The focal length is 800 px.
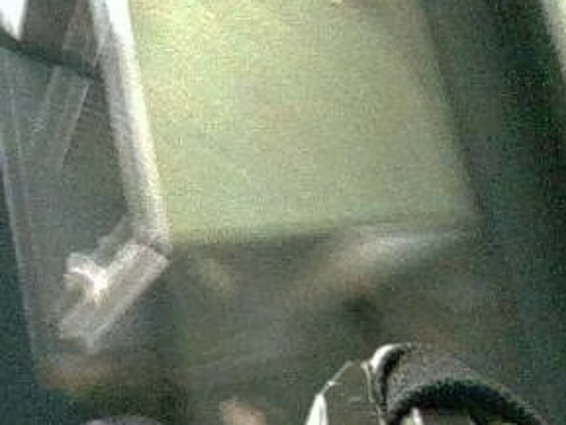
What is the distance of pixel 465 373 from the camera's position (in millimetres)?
92

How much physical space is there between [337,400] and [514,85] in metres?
0.89

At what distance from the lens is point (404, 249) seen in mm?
814

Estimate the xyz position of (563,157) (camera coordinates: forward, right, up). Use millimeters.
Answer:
(847, 301, 59)

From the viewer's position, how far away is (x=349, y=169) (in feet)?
2.68

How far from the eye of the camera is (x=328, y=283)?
771 millimetres

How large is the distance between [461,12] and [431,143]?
0.572 feet

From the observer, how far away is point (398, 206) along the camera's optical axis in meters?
0.83

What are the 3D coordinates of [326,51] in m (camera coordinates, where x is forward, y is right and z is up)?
(0.861, 0.046, 0.171)

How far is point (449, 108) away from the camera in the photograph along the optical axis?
2.883 ft

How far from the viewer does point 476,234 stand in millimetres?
845

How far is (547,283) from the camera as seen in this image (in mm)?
836

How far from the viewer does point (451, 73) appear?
35.03 inches

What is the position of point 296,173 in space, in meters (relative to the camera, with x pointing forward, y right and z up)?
(0.787, 0.013, 0.038)
